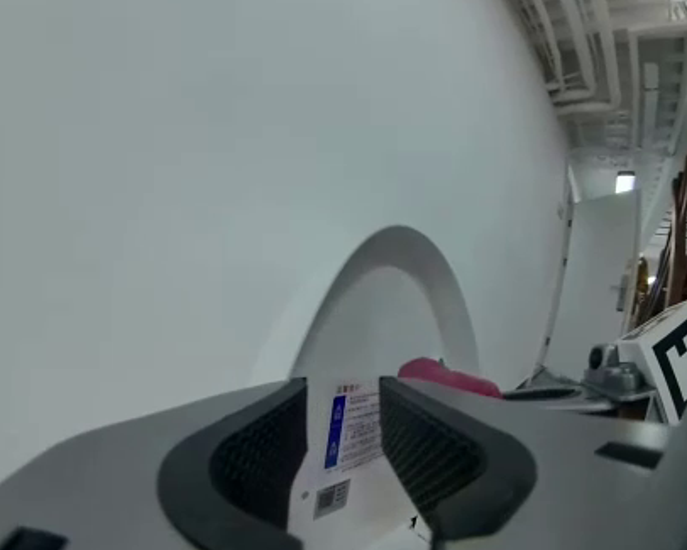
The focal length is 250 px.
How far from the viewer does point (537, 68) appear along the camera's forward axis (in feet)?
3.57

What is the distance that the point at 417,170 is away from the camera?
0.40 metres

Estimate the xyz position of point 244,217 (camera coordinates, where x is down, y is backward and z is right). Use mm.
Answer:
(-51, -218, -90)

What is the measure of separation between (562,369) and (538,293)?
5.268 ft

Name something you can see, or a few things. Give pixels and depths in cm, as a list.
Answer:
- lid (395, 288): 30.2 cm

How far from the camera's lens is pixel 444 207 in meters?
0.48

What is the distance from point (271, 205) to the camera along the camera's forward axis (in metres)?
0.24

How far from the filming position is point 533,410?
0.226ft

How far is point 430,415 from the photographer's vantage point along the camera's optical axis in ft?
0.25

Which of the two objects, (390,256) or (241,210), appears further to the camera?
(390,256)

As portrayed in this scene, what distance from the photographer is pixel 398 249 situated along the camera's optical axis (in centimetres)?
29.7

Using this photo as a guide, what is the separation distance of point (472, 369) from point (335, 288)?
11.40 inches

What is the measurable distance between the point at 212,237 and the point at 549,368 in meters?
3.36

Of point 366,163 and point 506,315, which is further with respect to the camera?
point 506,315

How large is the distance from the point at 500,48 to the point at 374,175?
994mm

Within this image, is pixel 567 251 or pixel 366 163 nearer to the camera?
pixel 366 163

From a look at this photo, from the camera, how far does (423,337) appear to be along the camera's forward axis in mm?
344

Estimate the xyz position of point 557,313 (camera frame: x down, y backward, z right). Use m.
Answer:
(0.470, -2.355, 2.385)
